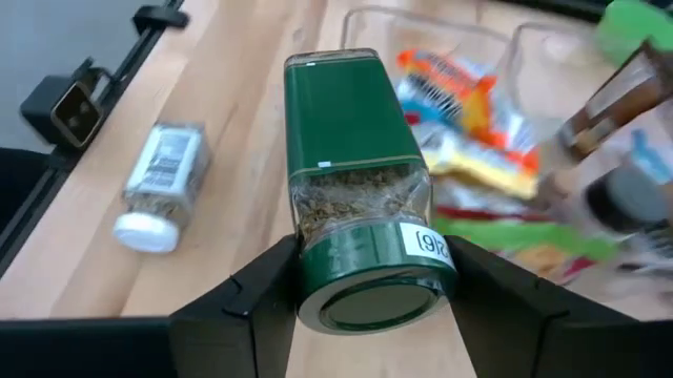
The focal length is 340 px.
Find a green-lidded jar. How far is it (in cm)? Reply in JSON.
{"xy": [380, 276], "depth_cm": 8.0}
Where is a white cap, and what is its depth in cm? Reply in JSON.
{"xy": [145, 231], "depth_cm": 24.1}
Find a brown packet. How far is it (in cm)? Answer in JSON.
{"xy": [636, 88], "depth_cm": 33.8}
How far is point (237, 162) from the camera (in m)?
0.332
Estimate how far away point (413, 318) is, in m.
0.097
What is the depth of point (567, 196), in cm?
27.5
